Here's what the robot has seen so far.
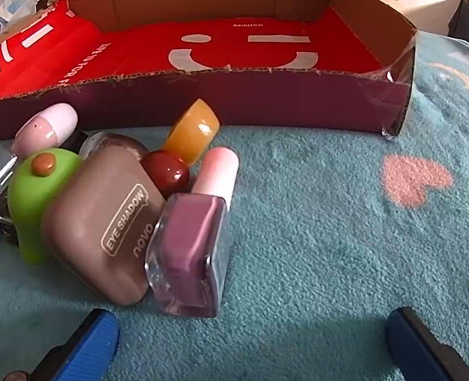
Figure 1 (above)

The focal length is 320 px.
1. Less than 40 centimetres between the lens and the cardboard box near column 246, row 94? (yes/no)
yes
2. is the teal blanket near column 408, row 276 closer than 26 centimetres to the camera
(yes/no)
yes
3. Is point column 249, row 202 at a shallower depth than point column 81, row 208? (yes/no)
no
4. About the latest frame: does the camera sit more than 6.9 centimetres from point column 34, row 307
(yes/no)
yes
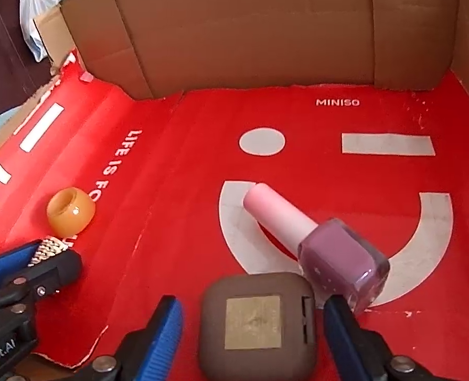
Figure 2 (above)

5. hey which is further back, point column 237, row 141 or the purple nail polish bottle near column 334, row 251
point column 237, row 141
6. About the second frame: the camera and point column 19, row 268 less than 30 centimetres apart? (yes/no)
yes
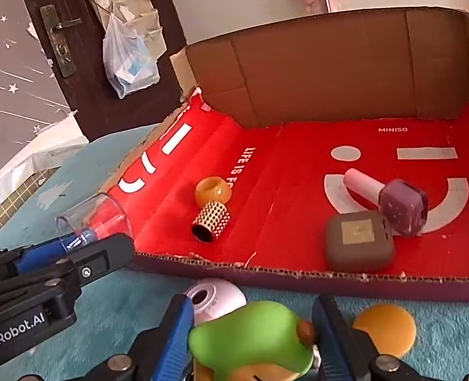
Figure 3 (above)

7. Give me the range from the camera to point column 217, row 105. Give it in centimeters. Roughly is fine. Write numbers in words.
forty-four centimetres
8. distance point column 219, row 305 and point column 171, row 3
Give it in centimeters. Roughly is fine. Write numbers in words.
one hundred fifty-five centimetres
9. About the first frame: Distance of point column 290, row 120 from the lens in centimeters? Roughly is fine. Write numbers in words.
nineteen centimetres
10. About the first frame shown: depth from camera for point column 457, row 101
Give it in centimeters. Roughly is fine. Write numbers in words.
twenty-three centimetres
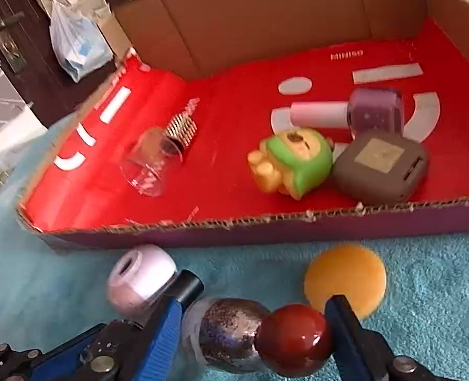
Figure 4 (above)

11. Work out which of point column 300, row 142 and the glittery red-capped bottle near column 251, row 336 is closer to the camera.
the glittery red-capped bottle near column 251, row 336
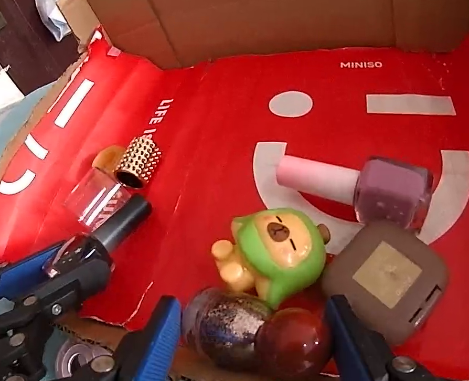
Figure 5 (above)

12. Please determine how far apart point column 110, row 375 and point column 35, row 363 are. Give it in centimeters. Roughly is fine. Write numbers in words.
five centimetres
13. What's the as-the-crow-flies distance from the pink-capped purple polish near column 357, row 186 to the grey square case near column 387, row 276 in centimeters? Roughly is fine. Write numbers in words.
four centimetres
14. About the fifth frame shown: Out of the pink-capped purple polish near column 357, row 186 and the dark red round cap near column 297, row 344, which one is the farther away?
the pink-capped purple polish
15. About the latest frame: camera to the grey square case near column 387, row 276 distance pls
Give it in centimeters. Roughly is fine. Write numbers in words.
twelve centimetres
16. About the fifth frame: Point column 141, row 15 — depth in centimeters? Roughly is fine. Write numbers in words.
twenty-eight centimetres
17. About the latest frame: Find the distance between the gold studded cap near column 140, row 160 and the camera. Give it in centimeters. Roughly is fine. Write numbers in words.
twenty-one centimetres
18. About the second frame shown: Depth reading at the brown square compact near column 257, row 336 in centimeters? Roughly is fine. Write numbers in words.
eleven centimetres
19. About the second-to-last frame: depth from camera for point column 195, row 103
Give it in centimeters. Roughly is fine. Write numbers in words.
thirty-five centimetres
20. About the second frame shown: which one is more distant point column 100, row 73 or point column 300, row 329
point column 100, row 73
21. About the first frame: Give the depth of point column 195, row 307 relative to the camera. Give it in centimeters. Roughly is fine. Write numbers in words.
ten centimetres
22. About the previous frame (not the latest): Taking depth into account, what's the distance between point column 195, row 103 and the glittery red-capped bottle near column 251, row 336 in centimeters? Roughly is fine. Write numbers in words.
twenty-nine centimetres
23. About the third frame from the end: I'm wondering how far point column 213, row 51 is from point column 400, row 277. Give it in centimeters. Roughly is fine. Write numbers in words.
thirty-five centimetres
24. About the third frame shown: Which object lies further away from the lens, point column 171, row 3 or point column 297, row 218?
point column 171, row 3
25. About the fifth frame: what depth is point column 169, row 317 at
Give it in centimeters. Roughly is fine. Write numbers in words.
ten centimetres
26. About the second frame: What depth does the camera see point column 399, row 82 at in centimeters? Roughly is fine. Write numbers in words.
twenty-three centimetres
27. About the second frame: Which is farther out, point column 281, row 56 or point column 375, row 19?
point column 281, row 56
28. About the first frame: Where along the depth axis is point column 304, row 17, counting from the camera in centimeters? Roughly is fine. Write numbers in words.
thirty-six centimetres
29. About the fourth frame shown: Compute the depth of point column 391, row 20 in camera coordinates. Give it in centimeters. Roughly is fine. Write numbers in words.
twenty-eight centimetres
